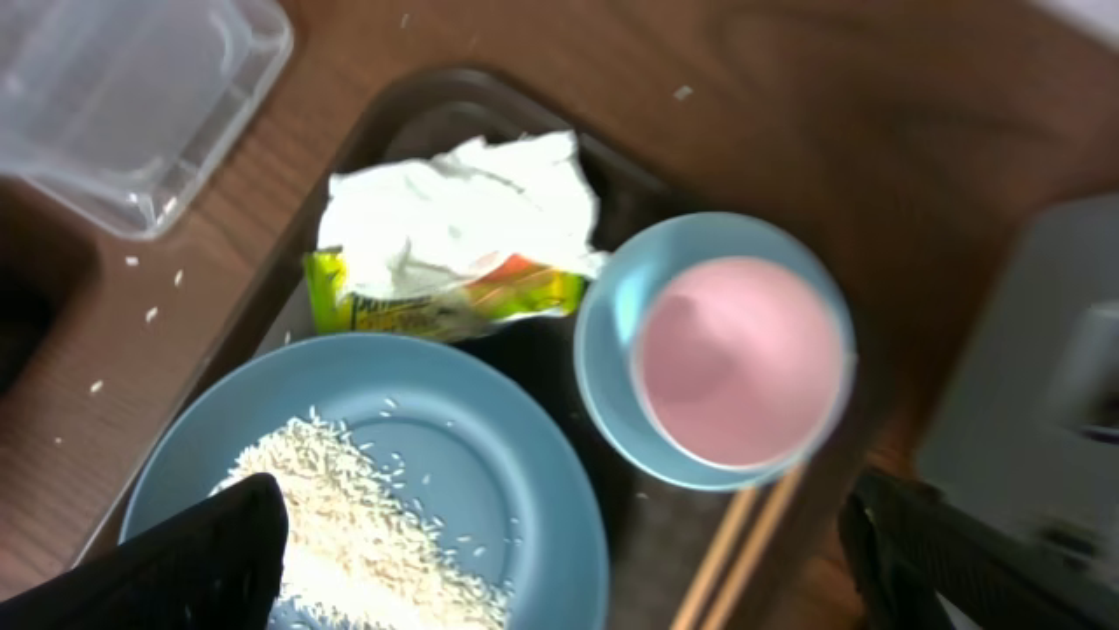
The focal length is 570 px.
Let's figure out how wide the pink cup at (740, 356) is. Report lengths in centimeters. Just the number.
7.4

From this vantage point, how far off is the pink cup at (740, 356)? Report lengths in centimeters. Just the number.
21.6

